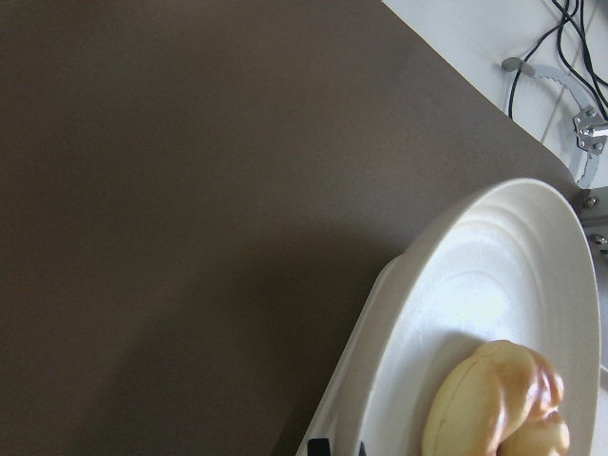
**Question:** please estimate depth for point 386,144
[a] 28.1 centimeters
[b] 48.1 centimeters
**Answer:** a

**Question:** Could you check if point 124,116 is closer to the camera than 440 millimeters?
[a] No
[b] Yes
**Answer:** b

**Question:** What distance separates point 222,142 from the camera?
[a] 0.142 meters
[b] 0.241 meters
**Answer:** b

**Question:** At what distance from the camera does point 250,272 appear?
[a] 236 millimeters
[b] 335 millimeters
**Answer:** a

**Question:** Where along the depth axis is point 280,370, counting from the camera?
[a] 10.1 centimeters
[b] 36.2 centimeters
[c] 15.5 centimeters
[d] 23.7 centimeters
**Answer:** d

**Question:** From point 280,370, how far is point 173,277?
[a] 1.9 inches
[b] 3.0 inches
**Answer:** b

